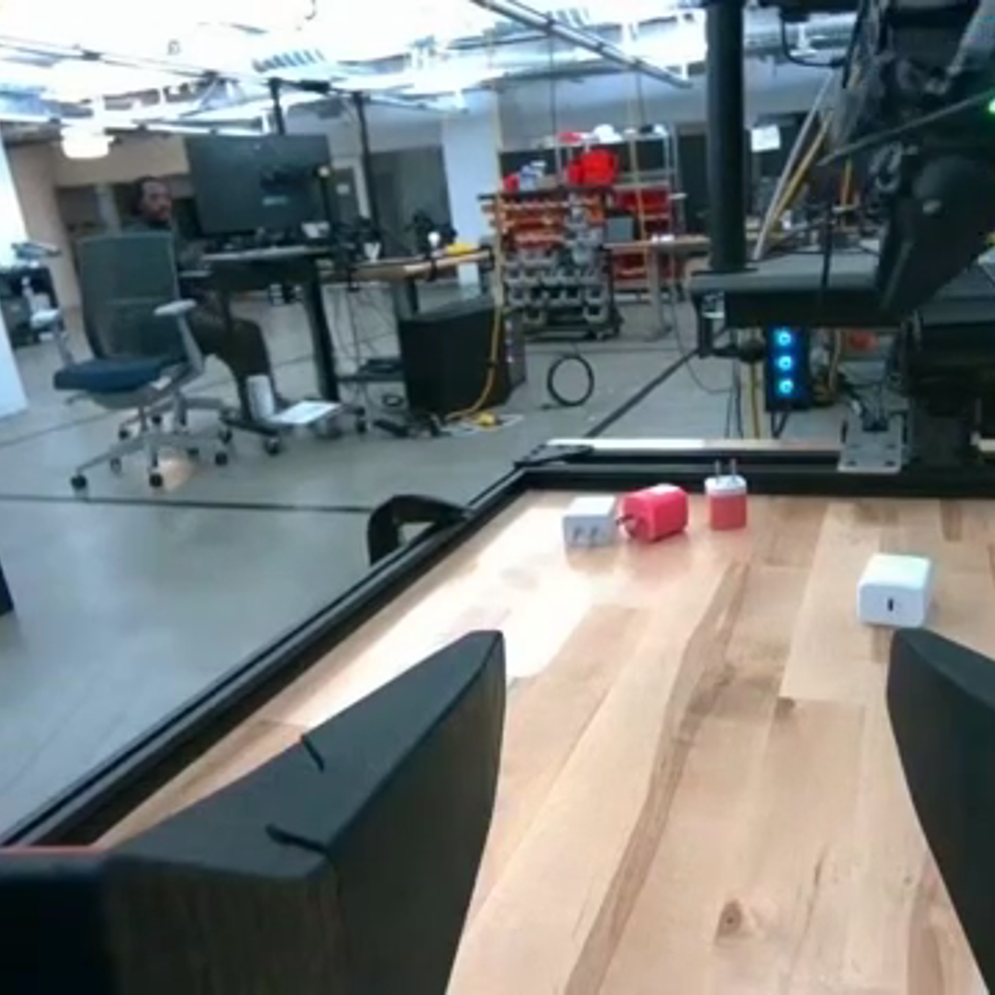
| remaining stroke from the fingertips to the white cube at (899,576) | 380mm |
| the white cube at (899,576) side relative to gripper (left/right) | Right |
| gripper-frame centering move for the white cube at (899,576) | Right: 150mm and down: 161mm |
